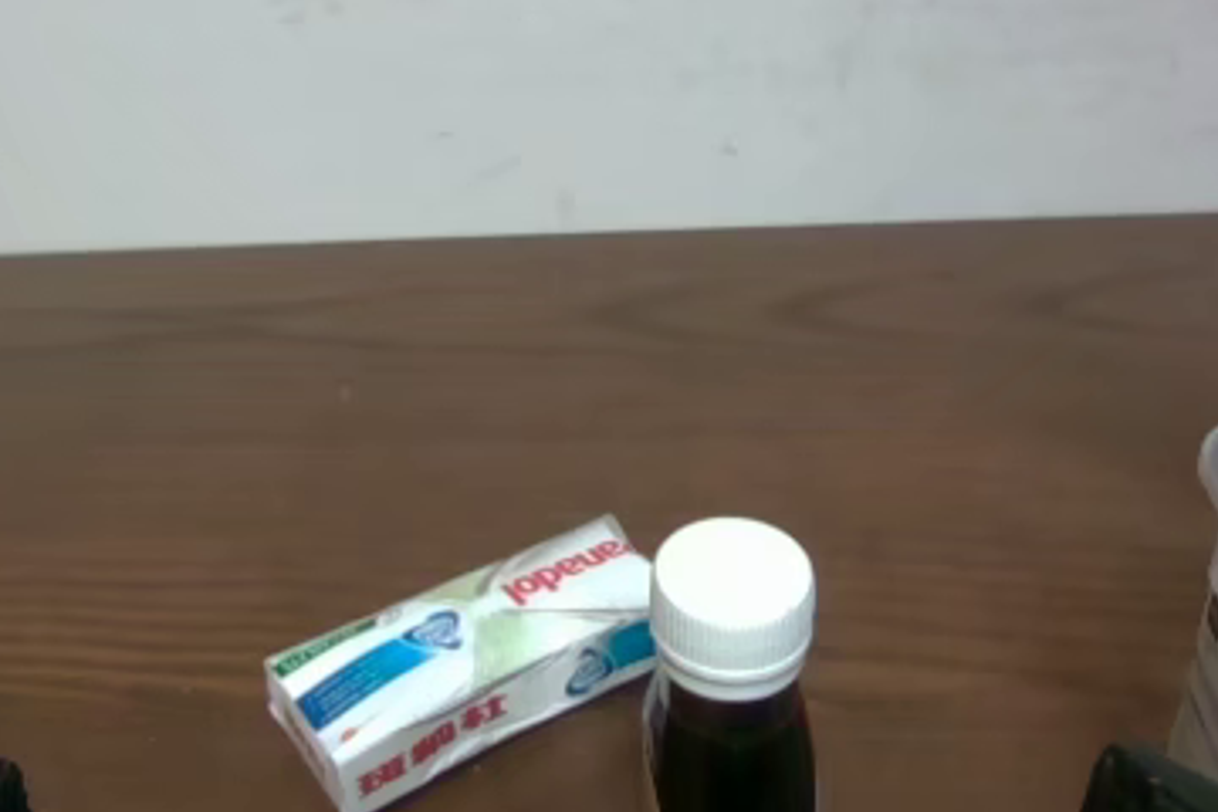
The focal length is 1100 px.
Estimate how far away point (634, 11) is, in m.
0.556
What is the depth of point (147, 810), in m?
0.301
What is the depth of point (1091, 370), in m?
0.459
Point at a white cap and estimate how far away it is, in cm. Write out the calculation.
Location: (735, 573)
Edge pixels: (732, 519), (732, 698)
Size in the image = 698 - 519 = 179 px
True size ≈ 3.3 cm
Distance = focal length · true size / size in the image = 1100 · 3.3 / 179 = 20.3 cm
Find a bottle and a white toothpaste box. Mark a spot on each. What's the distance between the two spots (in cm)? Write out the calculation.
Bottle: at (729, 749), depth ≈ 20.0 cm
White toothpaste box: at (421, 685), depth ≈ 28.8 cm
Gap in the image plane ≈ 6.5 cm
Depth gap = 28.8 - 20.0 = 8.8 cm
Total distance = √(gap in the image plane² + depth gap²) = √(6.5² + 8.8²) = 10.9 cm
